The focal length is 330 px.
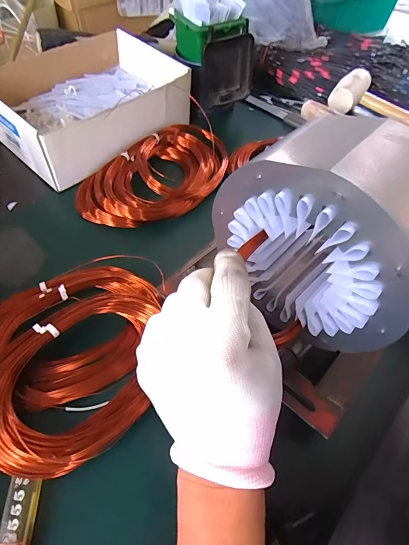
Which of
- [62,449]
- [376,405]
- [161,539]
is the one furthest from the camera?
[376,405]

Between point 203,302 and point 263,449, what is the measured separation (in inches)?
3.83

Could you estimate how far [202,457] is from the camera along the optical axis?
19.7 centimetres

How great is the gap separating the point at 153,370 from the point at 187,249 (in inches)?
9.21

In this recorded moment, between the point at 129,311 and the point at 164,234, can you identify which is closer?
the point at 129,311

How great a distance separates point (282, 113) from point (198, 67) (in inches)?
6.26

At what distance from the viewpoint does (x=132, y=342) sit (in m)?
0.326

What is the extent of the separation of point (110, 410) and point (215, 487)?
123 mm

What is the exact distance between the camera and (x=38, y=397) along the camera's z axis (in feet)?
0.913

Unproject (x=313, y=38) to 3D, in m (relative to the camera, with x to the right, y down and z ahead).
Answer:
(0.199, -0.427, 0.658)

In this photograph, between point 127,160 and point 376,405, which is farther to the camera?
point 127,160

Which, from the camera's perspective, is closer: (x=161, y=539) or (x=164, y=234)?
(x=161, y=539)

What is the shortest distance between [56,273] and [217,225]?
21.2 cm

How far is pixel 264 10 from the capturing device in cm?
60.1

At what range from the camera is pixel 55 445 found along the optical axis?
25.2cm

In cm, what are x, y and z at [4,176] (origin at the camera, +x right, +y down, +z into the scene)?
(-27.2, -12.9, 45.6)

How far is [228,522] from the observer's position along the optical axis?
0.183m

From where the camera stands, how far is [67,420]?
0.273 meters

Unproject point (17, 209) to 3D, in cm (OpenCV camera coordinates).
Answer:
(-23.7, -7.9, 42.2)

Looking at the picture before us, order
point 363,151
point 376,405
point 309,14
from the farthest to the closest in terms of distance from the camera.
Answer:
point 309,14
point 376,405
point 363,151

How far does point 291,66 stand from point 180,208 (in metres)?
0.391

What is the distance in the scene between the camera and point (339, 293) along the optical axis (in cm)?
21.3

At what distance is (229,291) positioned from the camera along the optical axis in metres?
0.188
